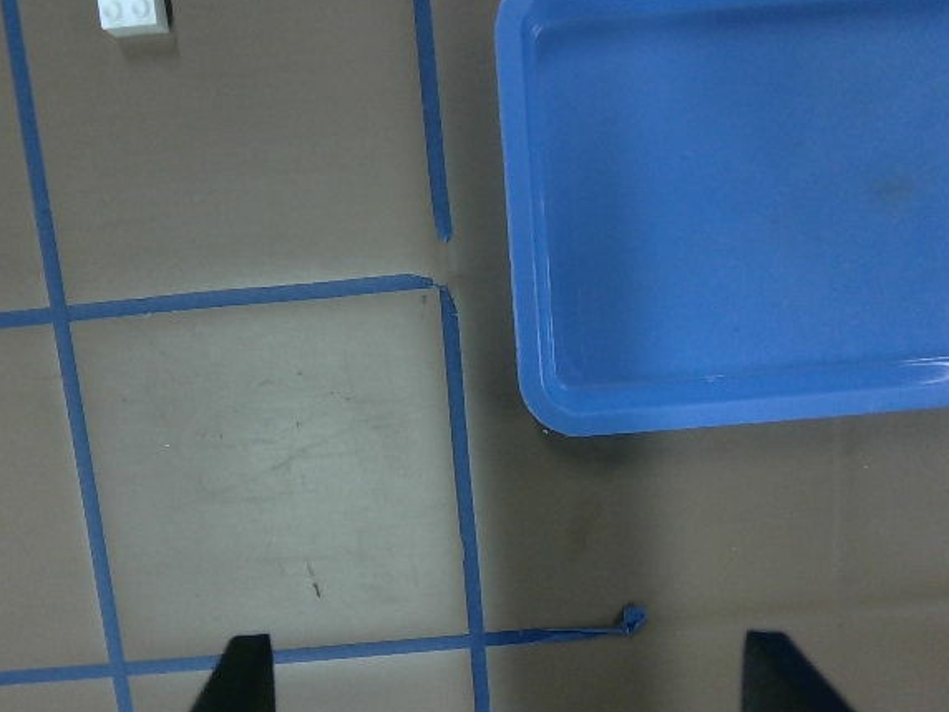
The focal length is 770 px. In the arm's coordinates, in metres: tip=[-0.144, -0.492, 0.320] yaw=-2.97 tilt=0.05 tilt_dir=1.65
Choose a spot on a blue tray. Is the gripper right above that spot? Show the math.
Blue tray: pixel (740, 153)
Going straight down, the gripper lands at: (474, 374)
Gap right in the image: about 0.160 m
Gap up in the image: about 0.135 m
Image right, in the arm's axes = (cos(yaw), sin(yaw)) = (cos(-2.97), sin(-2.97)) = (-0.985, -0.171)
Image up, in the arm's axes = (-sin(yaw), cos(yaw)) = (0.171, -0.985)
Move = gap right * image right + gap up * image up = 0.160 * (-0.985, -0.171) + 0.135 * (0.171, -0.985) = (-0.135, -0.160) m
New position = tip + move = (-0.144, -0.492) + (-0.135, -0.160) = (-0.279, -0.652) m
Distance to move = sqrt((-0.135)^2 + (-0.160)^2) = 0.209 m
Lined up (within 0.02 m)? 0.209 >= 0.02, so no
